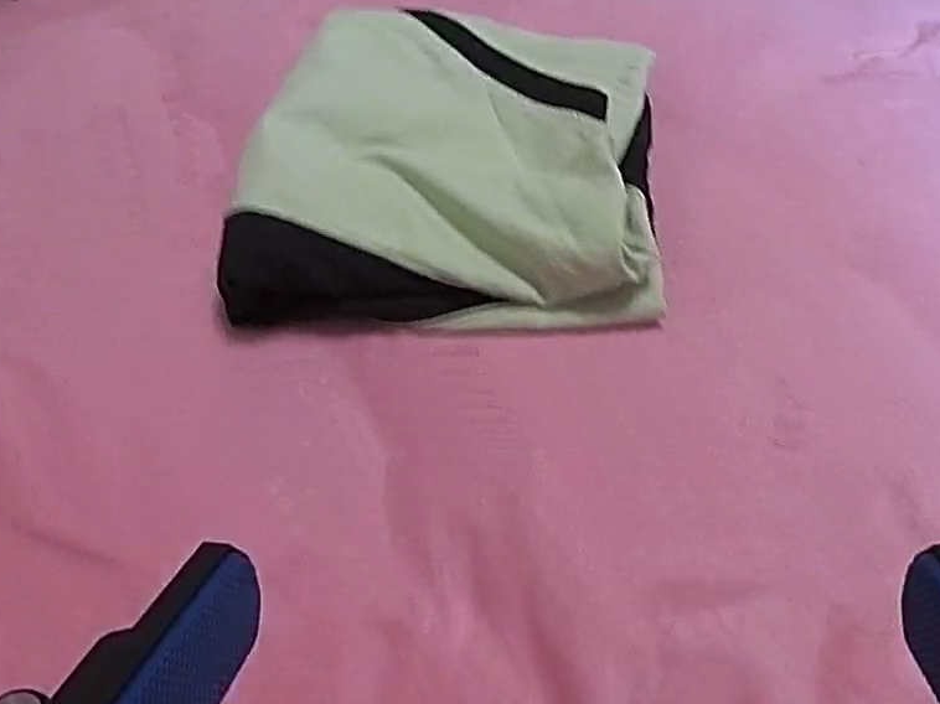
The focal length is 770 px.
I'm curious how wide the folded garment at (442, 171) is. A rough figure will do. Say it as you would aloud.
two hundred sixty-four millimetres
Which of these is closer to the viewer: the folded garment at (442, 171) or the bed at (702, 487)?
the bed
